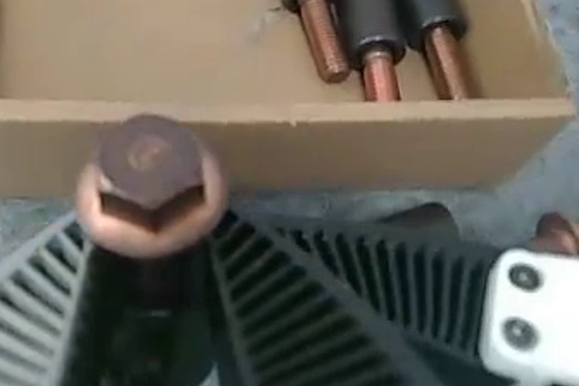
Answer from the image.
0.0078 metres wide hole, the bolt pass or not
Return a boolean.
False
So how far away from us is the bolt in this picture? Round it.
Roughly 0.10 metres.
